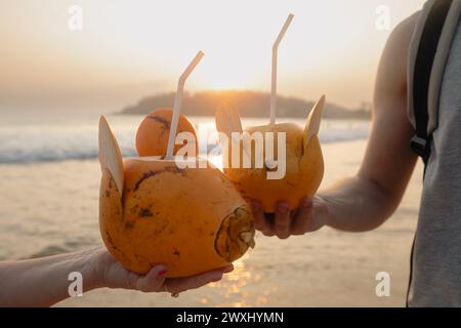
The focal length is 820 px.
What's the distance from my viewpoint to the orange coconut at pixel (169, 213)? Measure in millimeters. The depth is 1017 mm.
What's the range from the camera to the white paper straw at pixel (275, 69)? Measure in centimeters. Estimated at 113.4 cm.
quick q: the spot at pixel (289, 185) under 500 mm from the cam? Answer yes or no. no
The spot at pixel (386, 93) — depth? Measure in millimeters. 1532 mm from the camera.
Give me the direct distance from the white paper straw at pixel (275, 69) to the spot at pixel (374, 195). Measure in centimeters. Close to 52.5 cm.
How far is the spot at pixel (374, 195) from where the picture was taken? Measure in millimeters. It's about 1574 mm away.
